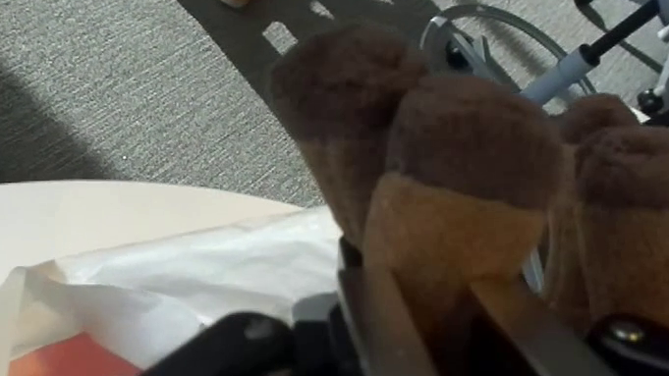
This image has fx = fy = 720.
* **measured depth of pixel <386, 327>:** 11.4 centimetres.
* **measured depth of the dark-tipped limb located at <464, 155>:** 12.8 centimetres.
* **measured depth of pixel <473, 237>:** 13.0 centimetres.
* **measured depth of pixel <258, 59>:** 154.2 centimetres.
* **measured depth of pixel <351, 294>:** 12.6 centimetres.
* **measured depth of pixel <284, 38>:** 160.7 centimetres.
